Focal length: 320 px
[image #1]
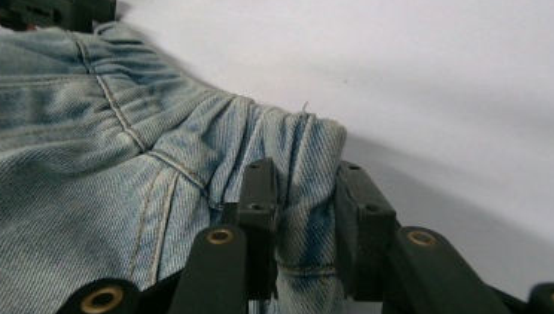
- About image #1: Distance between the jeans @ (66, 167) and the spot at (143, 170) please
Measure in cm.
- Just about 4.0 centimetres.
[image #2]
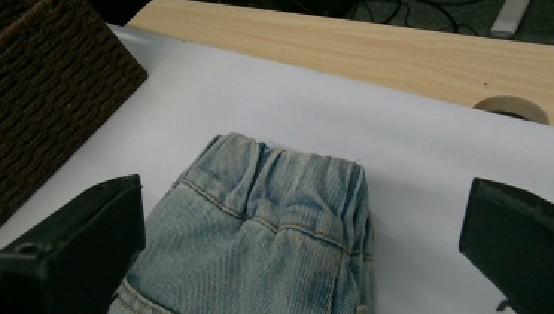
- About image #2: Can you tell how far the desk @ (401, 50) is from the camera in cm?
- That's 31.4 centimetres.
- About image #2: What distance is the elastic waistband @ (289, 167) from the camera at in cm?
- That's 18.0 centimetres.
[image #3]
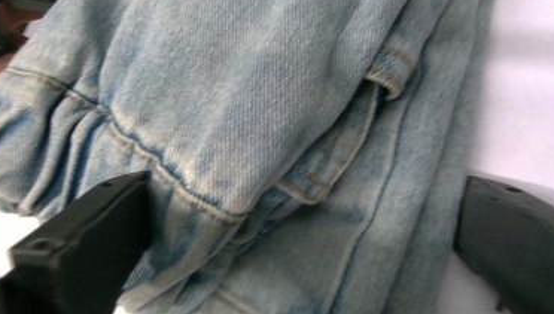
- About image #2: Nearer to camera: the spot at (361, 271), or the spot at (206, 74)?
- The closer one is the spot at (361, 271).
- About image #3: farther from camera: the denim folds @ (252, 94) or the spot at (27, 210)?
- The spot at (27, 210) is more distant.
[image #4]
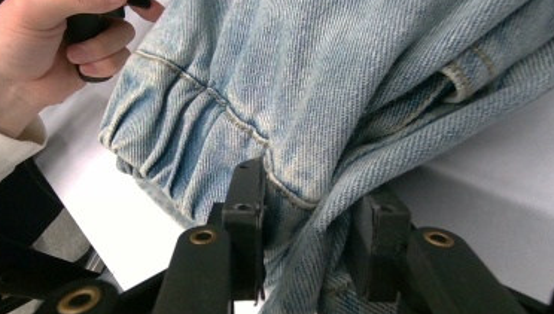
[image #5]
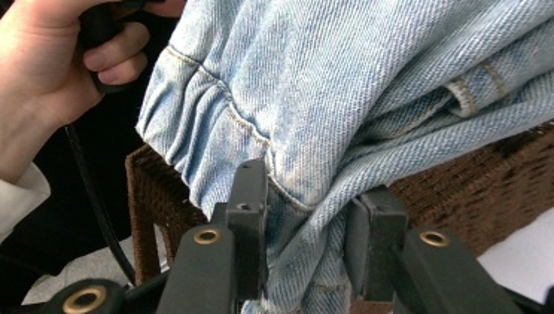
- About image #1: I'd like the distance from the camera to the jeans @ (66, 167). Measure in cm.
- 16.0 centimetres or so.
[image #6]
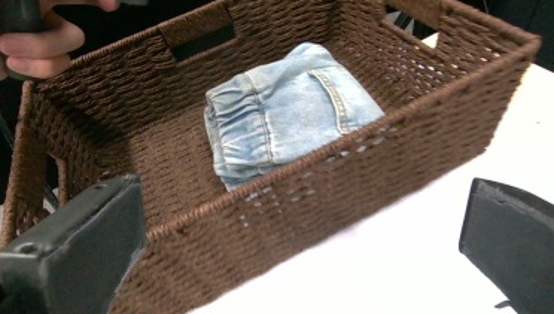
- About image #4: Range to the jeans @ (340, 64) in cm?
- That's 8.2 centimetres.
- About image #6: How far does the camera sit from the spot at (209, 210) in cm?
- The depth is 19.1 centimetres.
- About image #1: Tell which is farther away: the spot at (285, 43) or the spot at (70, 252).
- The spot at (285, 43), I'd say.
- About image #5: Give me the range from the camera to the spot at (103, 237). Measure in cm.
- 122.0 centimetres or so.
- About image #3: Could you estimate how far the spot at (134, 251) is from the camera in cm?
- 8.0 centimetres, roughly.
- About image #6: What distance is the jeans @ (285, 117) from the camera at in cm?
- It's roughly 29.4 centimetres from the lens.
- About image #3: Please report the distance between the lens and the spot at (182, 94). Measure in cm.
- That's 8.7 centimetres.
